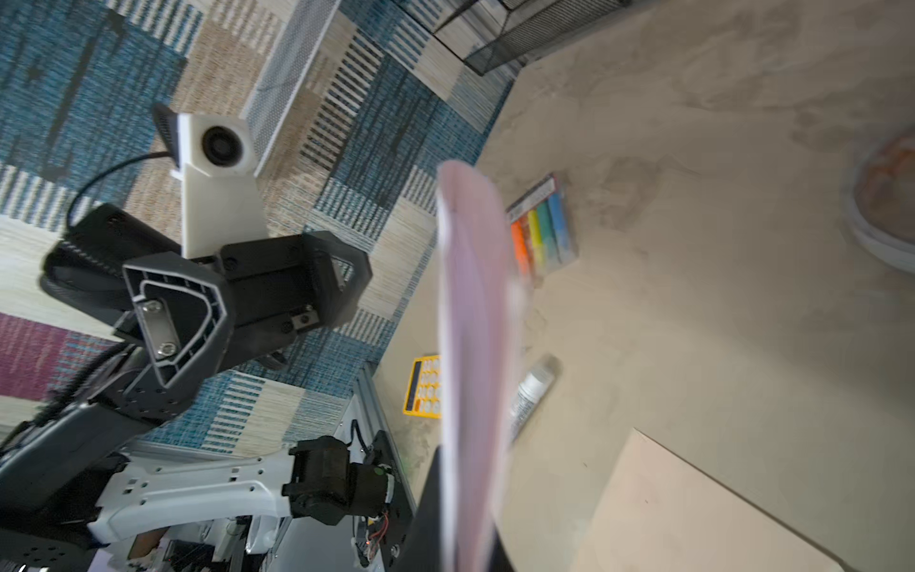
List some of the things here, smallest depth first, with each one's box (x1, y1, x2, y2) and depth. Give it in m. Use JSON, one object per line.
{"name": "beige board", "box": [571, 430, 843, 572], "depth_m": 0.225}
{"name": "pack of colorful markers", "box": [507, 174, 577, 280], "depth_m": 0.403}

